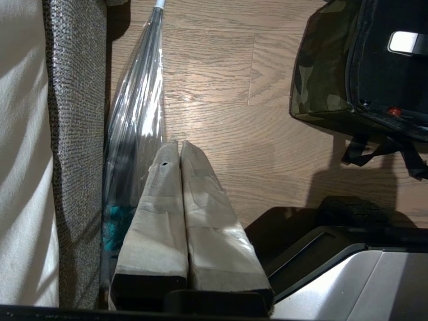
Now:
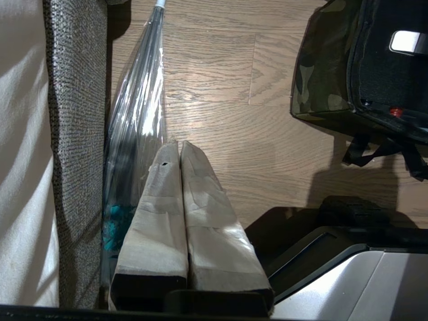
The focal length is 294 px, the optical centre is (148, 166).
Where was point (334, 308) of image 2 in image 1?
[333, 307]
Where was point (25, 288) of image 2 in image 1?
[25, 288]
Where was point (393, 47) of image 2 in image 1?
[391, 47]
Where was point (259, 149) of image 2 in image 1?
[259, 149]
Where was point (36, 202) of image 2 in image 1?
[36, 203]
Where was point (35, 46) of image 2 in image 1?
[35, 47]
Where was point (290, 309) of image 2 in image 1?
[289, 308]
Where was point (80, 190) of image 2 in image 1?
[80, 191]
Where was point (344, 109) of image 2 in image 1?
[343, 109]
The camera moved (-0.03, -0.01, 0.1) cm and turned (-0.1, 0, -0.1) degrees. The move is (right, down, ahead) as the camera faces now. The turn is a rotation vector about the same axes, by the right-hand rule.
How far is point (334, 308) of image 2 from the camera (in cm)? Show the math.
Match in image 1: (333, 307)
Lens distortion: small
With the camera's turn undone = (333, 307) rotated by (0.1, 0, 0.1) degrees = (333, 307)
Shift in x = 333 - 334 = -1 px, too small to triangulate
Estimated depth ≈ 34.0 cm
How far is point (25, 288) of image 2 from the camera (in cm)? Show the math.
Match in image 1: (25, 288)
Lens distortion: small
With the camera's turn undone = (25, 288) rotated by (0.1, 0, 0.1) degrees = (25, 287)
Shift in y = 287 - 288 = -1 px, too small to triangulate
Estimated depth ≈ 20.3 cm
